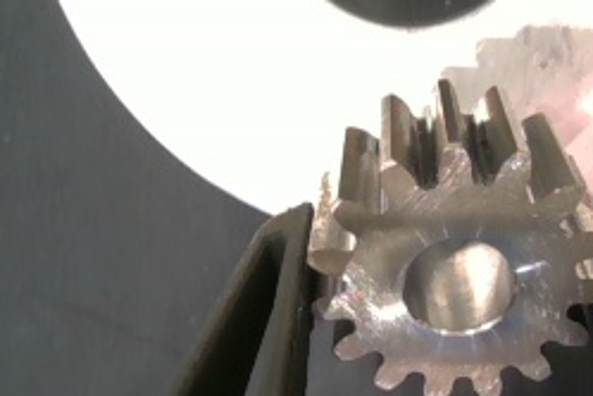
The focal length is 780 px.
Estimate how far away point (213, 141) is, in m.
0.157
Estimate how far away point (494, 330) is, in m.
0.113
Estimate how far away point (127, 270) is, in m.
0.179
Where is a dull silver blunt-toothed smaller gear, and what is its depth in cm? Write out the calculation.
Pixel: (456, 270)
Endpoints: (386, 98), (505, 366)
Size in pixels = √((505 - 386)² + (366 - 98)²) = 293 px
Real size ≈ 4.4 cm
Depth = focal length × real size / size in pixels = 780 × 4.4 / 293 = 11.7 cm
